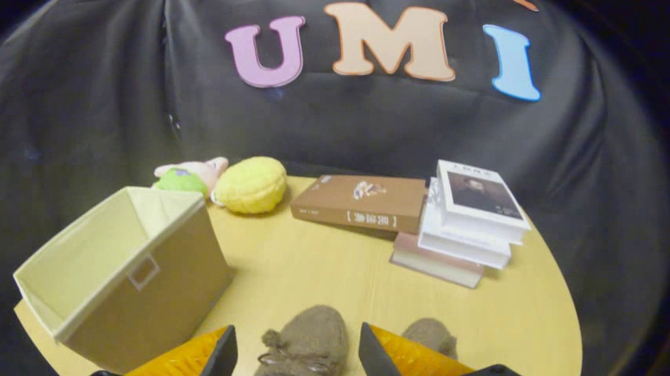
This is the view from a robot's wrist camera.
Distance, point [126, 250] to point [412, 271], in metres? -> 0.514 metres
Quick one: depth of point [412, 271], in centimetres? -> 40.1 centimetres
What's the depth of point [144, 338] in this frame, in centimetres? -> 18.5 centimetres
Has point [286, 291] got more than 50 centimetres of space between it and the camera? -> No
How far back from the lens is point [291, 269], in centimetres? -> 40.7 centimetres
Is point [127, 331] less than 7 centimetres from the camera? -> No
